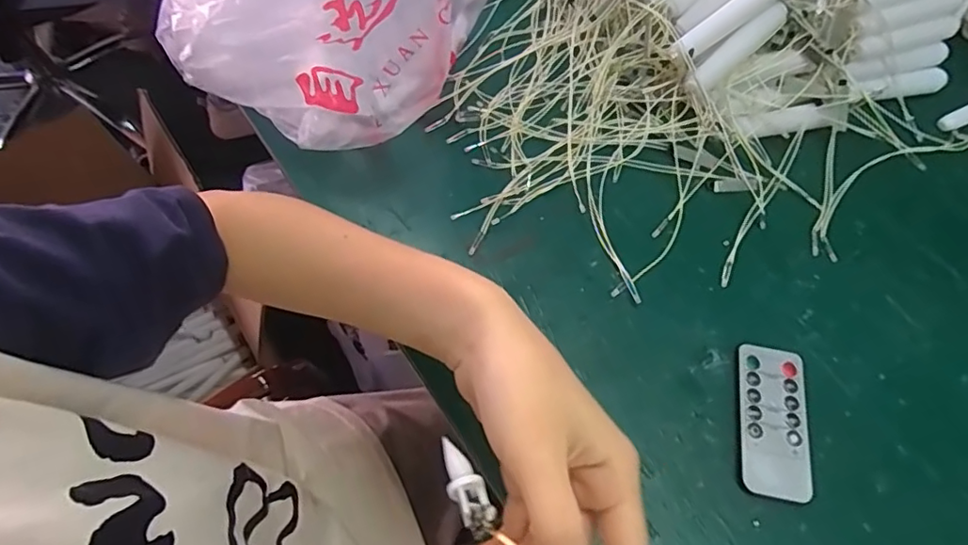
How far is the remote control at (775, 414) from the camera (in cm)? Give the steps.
Edges: (772, 349), (777, 500)
Physical size across the view ≈ 8.8 cm
Size in pixels = sqrt((777 - 772)^2 + (500 - 349)^2) = 151 px
Focal length ≈ 570 px
Depth = focal length * physical size / size in pixels = 570 * 8.8 / 151 = 33.2 cm
